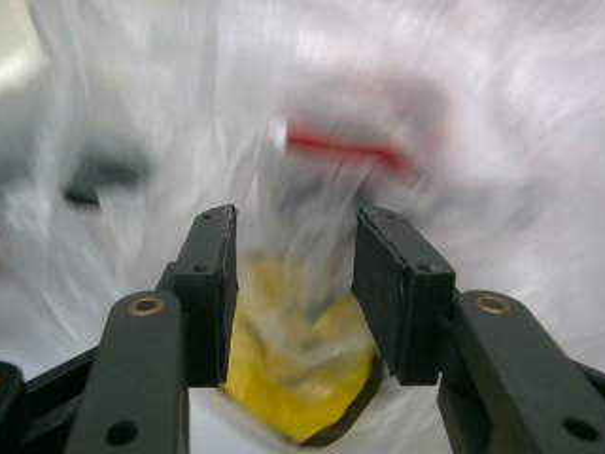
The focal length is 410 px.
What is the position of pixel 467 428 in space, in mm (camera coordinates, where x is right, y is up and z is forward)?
(26, -31, 66)

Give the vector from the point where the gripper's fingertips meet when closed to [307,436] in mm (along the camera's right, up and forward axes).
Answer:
(1, -67, 33)

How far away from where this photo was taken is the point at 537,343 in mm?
65

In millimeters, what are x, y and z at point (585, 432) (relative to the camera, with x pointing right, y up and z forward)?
(34, -25, 52)

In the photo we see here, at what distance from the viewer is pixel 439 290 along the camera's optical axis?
0.078 meters

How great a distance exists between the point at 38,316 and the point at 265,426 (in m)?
0.123

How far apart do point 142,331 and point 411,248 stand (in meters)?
0.054

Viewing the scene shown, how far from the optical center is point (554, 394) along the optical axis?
0.056 meters

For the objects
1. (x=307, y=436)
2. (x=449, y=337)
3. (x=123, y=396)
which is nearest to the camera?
(x=123, y=396)

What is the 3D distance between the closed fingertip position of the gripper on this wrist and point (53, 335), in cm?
14.1

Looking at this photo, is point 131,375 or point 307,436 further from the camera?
point 307,436

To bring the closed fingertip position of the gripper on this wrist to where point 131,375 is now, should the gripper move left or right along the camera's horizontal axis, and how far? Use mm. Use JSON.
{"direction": "left", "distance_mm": 24}

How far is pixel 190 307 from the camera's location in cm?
7.3

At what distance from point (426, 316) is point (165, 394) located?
0.162 feet

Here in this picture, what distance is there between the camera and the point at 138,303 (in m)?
0.068

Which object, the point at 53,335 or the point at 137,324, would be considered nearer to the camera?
the point at 137,324

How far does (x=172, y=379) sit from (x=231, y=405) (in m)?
0.111

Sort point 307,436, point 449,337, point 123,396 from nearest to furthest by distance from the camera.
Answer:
point 123,396 → point 449,337 → point 307,436

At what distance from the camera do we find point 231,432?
5.82 inches

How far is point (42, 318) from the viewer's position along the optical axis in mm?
186

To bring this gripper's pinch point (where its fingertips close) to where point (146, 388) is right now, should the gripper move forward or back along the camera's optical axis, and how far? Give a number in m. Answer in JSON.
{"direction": "back", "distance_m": 0.061}

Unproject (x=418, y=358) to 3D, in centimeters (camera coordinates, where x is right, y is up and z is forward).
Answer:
(2.2, -2.5, 8.1)

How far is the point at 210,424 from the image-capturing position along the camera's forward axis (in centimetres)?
14.9

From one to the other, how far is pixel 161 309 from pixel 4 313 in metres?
0.179

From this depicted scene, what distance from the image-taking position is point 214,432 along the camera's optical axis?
0.484ft
